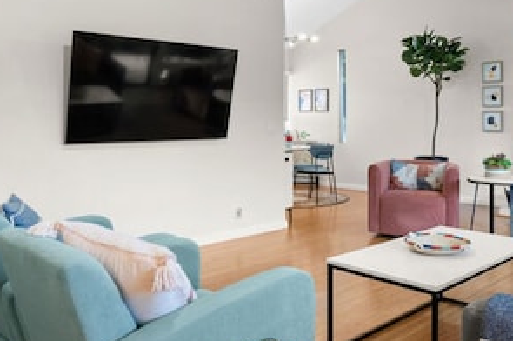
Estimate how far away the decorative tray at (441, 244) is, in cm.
305.7
